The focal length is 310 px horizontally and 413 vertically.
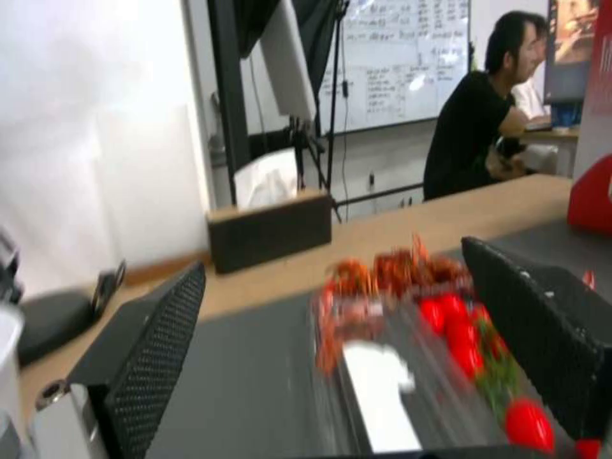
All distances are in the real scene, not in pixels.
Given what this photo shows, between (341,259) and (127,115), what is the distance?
41.2 cm

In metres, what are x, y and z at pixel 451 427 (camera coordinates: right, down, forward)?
(0.117, 0.117, 0.246)

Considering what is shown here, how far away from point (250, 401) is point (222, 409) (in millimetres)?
28

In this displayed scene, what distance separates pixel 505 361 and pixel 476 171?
5.312ft

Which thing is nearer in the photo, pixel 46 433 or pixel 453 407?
pixel 46 433

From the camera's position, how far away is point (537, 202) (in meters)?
0.751

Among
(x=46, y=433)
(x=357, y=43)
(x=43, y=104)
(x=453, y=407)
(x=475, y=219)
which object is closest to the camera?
(x=46, y=433)

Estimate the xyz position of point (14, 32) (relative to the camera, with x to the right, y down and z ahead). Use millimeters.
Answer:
(-419, -216, 445)

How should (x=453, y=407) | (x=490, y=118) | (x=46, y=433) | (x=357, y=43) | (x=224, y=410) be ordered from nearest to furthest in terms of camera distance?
(x=46, y=433) → (x=453, y=407) → (x=224, y=410) → (x=490, y=118) → (x=357, y=43)

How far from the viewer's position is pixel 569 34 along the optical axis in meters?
1.252

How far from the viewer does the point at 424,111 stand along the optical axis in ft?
8.795

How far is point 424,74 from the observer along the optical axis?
2.601 meters

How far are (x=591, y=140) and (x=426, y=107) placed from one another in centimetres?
231.2

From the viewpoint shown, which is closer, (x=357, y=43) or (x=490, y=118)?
(x=490, y=118)

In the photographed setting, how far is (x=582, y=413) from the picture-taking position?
0.068m

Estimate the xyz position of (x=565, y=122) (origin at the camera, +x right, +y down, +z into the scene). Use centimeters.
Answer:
(115.6, -36.7, 136.4)

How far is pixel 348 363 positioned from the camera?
32.1 centimetres

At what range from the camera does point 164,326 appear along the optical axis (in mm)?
90

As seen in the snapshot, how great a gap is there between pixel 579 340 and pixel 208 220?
20.58 inches

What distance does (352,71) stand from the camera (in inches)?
95.48

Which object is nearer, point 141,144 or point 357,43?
point 141,144

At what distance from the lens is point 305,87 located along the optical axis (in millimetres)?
1081

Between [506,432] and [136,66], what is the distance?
592 millimetres
